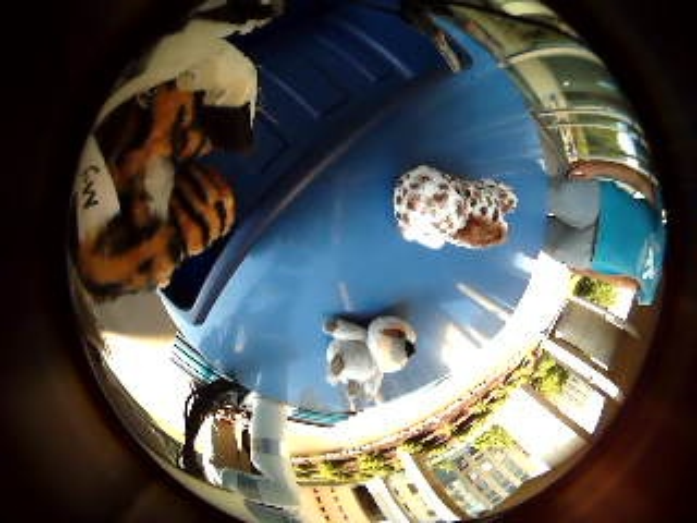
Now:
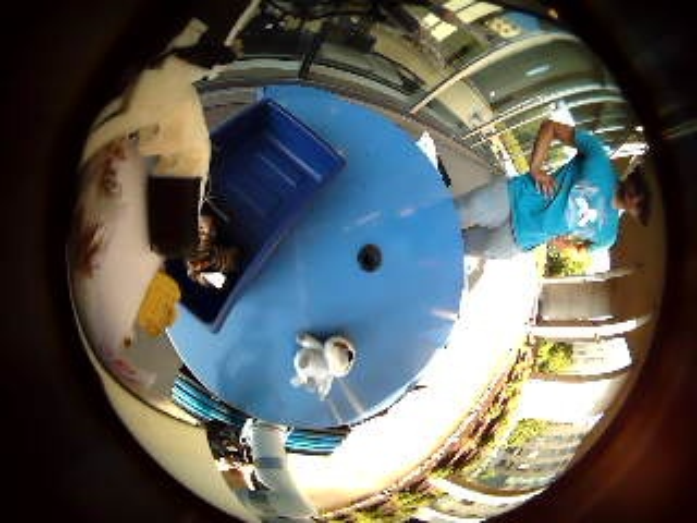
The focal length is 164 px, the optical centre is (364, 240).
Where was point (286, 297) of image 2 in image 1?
[331, 258]
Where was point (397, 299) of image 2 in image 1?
[473, 285]
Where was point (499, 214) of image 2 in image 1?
[586, 216]
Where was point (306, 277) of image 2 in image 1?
[369, 231]
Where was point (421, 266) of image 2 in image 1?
[506, 249]
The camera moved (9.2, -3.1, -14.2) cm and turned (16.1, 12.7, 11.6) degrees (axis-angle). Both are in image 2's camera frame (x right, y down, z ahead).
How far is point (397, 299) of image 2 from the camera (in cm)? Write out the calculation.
In image 1: (473, 285)
Lens distortion: too large to triangulate
Depth ≈ 46.5 cm
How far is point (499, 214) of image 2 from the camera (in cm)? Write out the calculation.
In image 1: (586, 216)
Lens distortion: too large to triangulate
Depth ≈ 63.0 cm
